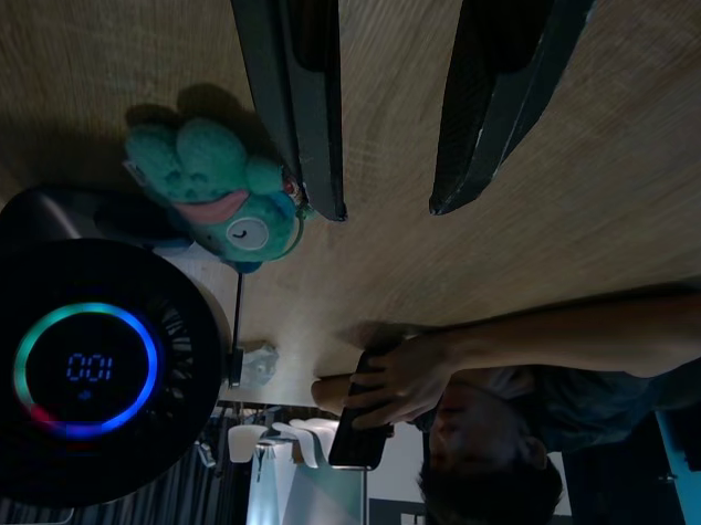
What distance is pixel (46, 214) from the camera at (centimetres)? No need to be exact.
About 26cm.

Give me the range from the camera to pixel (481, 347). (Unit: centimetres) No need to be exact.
About 50cm.

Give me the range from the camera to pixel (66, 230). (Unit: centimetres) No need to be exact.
About 26cm.

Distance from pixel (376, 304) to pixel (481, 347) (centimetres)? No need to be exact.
About 14cm.

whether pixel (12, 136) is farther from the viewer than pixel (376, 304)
No.

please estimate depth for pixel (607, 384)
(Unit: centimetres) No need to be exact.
About 54cm.

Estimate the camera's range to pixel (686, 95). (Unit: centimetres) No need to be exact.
About 21cm.

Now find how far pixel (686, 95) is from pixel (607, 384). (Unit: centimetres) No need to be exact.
About 43cm.

